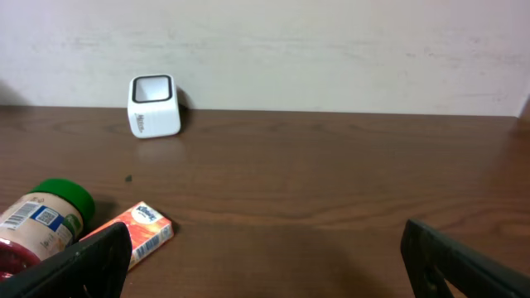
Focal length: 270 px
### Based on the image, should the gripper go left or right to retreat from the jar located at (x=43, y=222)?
right

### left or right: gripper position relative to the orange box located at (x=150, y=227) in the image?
right

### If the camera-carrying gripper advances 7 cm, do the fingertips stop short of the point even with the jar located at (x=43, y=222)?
Yep.

